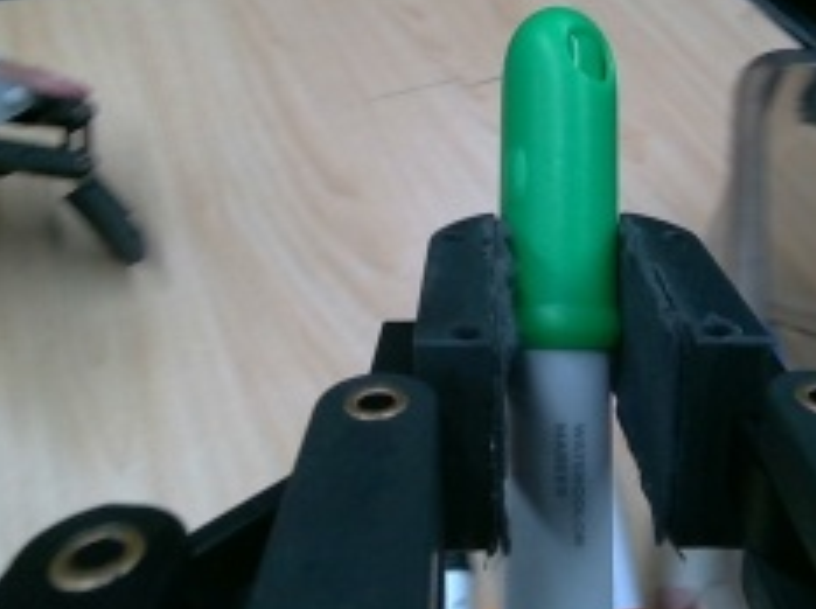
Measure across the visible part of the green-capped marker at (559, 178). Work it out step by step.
Real size ≈ 1.7 cm
Edges: (502, 178), (614, 178)
Apparent size = 614 - 502 = 112 px
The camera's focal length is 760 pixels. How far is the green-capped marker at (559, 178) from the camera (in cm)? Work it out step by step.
Depth = focal length · real size / apparent size = 760 · 1.7 / 112 = 11.5 cm
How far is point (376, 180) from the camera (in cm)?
39.8
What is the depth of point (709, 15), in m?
0.548
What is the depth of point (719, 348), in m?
0.078
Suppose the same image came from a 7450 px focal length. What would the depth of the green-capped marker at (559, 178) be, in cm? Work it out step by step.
Depth = focal length · real size / apparent size = 7450 · 1.7 / 112 = 113.1 cm
